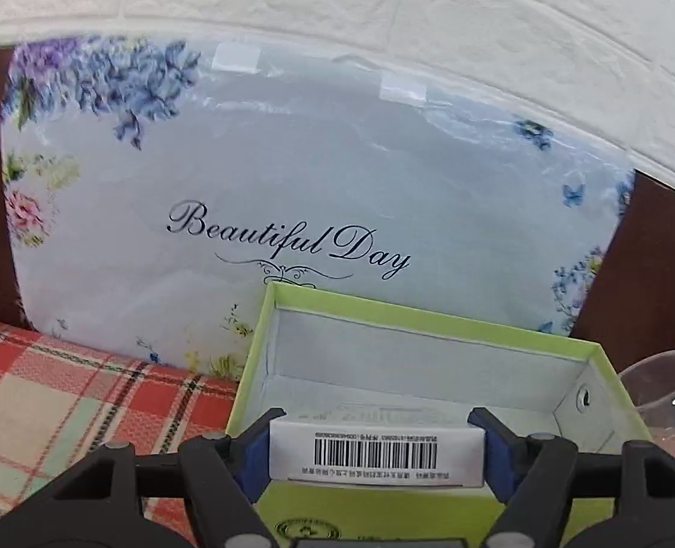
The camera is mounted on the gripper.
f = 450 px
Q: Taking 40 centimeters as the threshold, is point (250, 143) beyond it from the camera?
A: Nope
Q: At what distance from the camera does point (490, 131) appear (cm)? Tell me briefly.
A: Roughly 27.0 centimeters from the viewpoint.
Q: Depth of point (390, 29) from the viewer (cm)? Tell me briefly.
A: About 26.4 centimeters from the camera.
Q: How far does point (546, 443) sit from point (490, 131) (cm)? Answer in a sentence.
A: It's about 23.0 centimeters.
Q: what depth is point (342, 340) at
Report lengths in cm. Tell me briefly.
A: Around 33.7 centimeters.
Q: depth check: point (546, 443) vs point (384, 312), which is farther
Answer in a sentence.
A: Point (384, 312) lies farther out.
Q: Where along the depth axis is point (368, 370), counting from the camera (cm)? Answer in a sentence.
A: It's 35.0 centimeters away.
